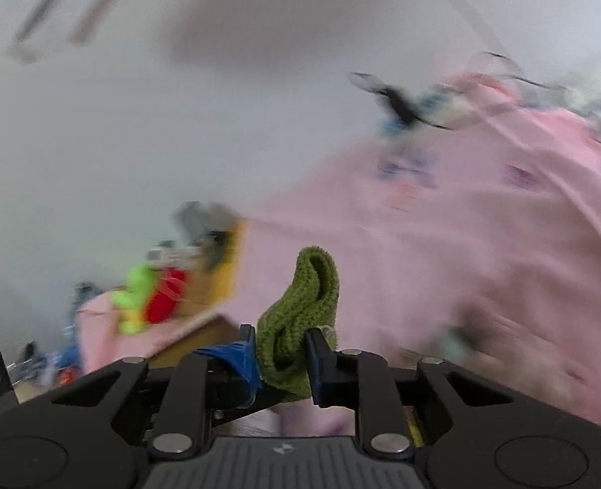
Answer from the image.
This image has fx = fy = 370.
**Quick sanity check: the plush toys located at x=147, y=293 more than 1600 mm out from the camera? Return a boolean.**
False

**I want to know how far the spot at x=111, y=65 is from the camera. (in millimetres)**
610 mm

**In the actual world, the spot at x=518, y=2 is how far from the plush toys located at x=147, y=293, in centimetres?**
105.2 cm

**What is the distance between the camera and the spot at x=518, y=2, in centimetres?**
51.3 cm

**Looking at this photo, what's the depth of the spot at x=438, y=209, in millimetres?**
458 mm

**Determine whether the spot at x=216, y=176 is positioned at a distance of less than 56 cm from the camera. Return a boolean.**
False

